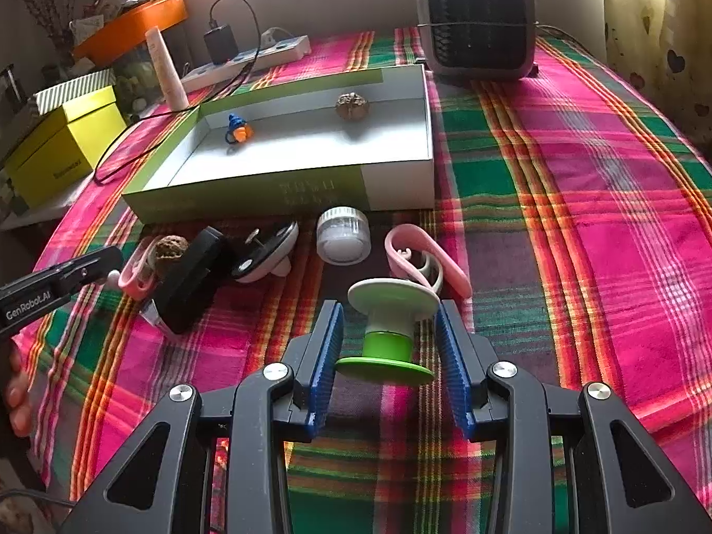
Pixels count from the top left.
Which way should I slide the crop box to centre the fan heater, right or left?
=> Right.
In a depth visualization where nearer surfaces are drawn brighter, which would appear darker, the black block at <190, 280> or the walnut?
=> The walnut.
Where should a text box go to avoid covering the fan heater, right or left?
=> Left.
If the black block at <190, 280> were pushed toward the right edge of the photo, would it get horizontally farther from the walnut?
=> No.
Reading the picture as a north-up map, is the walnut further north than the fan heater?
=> No.
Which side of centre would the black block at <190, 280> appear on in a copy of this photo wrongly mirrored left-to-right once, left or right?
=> Right.
